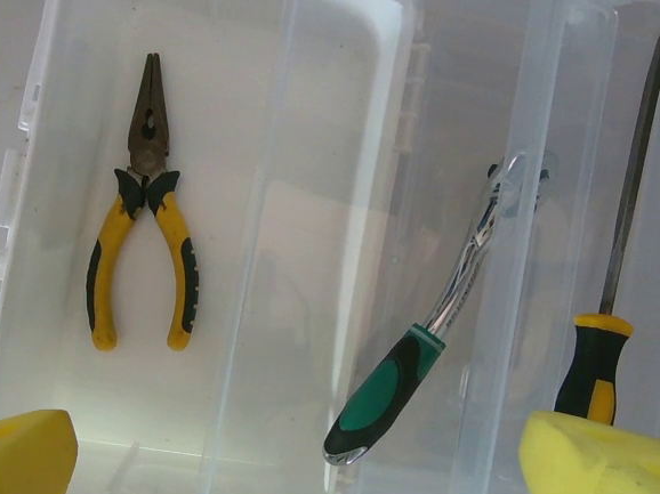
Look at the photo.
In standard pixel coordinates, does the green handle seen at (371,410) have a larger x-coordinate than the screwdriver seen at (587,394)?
no
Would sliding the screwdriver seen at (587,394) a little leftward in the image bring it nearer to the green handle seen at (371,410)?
yes
